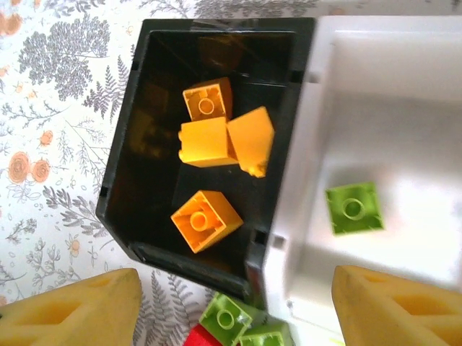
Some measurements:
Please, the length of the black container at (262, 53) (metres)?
0.179 m

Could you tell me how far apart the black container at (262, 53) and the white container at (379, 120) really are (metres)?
0.098 m

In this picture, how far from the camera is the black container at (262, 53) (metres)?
0.187 m

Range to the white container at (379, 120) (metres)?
0.204 m

